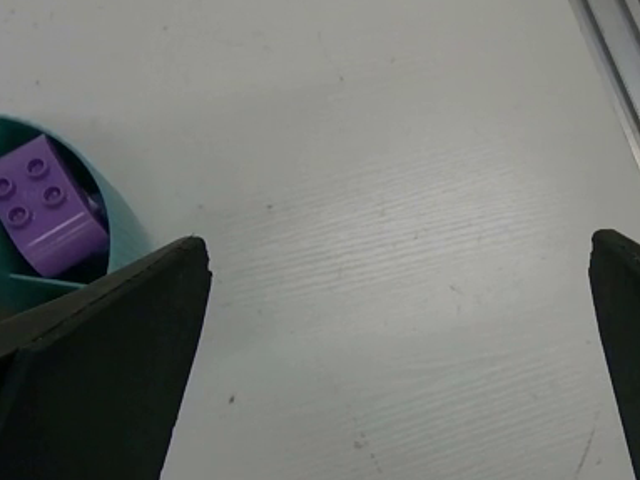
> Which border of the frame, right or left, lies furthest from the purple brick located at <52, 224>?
Right
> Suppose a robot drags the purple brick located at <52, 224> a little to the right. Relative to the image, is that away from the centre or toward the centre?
Toward the centre
